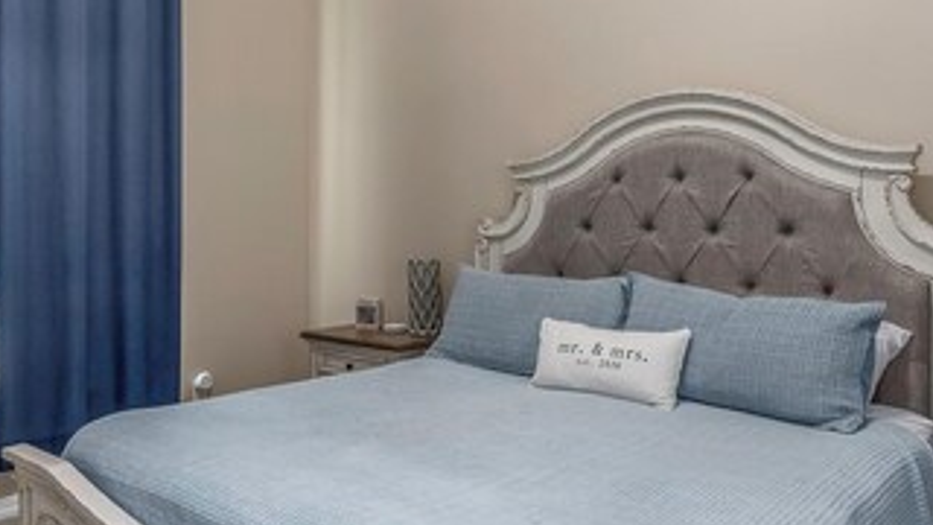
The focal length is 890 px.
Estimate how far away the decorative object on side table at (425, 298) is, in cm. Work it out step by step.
Edge pixels: (426, 258), (426, 337)
Physical span ≈ 31.8 cm
Apparent span = 337 - 258 = 79 px
Distance from the camera = focal length × physical span / apparent span = 890 × 31.8 / 79 = 358.3 cm
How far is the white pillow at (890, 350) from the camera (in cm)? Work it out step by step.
Edge pixels: (907, 328), (873, 397)
Physical span ≈ 21.0 cm
Apparent span = √((907 - 873)² + (397 - 328)²) = 77 px
Distance from the camera = focal length × physical span / apparent span = 890 × 21.0 / 77 = 242.7 cm
